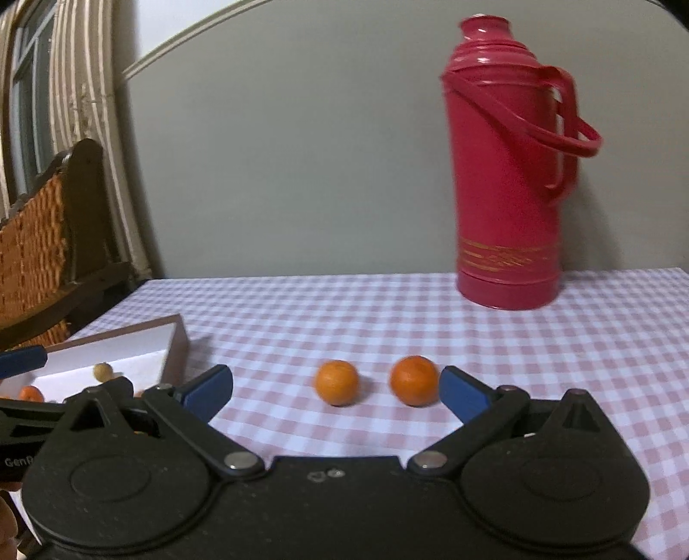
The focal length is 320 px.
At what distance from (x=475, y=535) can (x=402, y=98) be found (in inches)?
20.33

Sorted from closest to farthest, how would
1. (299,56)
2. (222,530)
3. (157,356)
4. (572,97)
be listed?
(222,530)
(572,97)
(157,356)
(299,56)

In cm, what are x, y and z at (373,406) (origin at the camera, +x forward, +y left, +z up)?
(25.7, -3.0, -9.5)

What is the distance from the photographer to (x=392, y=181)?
0.482 metres

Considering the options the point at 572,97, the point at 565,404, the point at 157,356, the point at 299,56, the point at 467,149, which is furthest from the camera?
the point at 299,56

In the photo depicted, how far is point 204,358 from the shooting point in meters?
0.359

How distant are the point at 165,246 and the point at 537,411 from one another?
0.803m

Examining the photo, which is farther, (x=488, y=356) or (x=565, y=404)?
(x=488, y=356)

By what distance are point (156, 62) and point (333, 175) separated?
1.744 ft

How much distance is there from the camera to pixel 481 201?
1.090 ft

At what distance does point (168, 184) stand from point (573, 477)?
0.778 meters

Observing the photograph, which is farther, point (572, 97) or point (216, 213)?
point (216, 213)

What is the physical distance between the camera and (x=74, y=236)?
555mm

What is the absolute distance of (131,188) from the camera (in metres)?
0.664

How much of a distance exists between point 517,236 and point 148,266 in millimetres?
806

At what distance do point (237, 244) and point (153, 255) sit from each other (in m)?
0.289

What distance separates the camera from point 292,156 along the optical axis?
0.516m

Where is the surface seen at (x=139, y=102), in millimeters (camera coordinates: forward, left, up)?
(564, 474, 458)

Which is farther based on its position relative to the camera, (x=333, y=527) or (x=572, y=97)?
(x=572, y=97)

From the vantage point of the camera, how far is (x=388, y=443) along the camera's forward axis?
21.7cm

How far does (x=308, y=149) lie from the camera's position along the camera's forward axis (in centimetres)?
50.3

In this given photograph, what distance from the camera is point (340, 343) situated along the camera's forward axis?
35.3 centimetres

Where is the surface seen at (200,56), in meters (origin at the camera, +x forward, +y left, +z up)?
(0.479, 0.279, 0.482)
